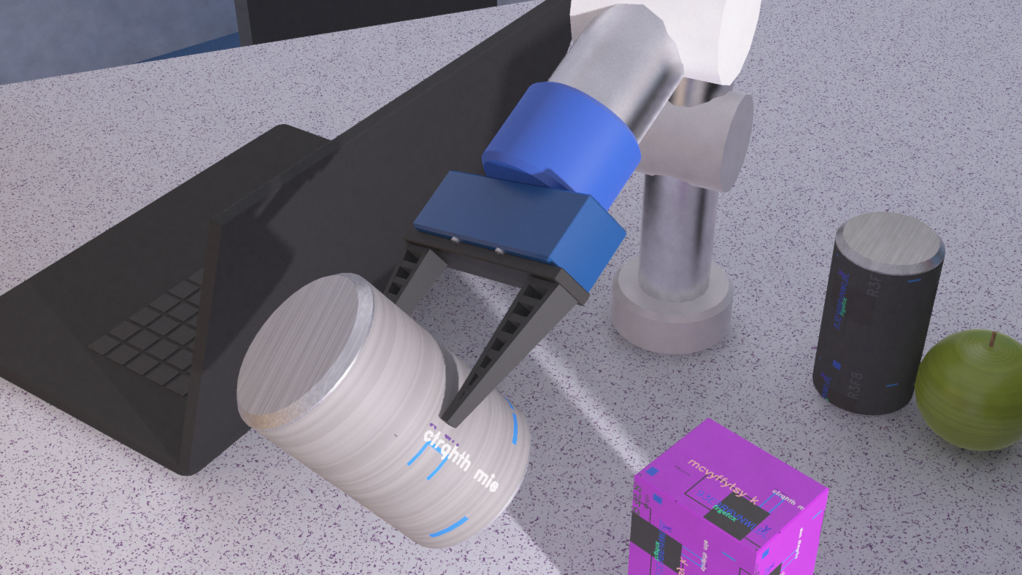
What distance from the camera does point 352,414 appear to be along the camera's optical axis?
50.8 cm

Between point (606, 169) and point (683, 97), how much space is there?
0.910ft

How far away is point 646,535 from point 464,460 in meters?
0.158

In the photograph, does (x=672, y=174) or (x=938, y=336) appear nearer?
(x=672, y=174)

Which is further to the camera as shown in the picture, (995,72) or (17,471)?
(995,72)

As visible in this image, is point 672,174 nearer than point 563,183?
No

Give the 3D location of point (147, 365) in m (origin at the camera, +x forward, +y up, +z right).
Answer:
(0.895, -0.052, -0.244)

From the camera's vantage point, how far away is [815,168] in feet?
3.653

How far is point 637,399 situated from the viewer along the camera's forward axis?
88.2cm

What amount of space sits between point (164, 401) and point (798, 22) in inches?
30.62

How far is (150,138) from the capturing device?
116.3 centimetres

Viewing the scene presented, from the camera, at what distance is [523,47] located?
34.07 inches

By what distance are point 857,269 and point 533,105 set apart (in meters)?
0.314

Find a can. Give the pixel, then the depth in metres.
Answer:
(382, 412), 0.513 metres

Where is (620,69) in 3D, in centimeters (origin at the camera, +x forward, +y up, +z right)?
(57.4, 9.4, 4.7)

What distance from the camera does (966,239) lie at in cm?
102.8

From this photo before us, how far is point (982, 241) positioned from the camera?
3.368 feet

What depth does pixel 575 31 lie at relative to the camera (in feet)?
1.982
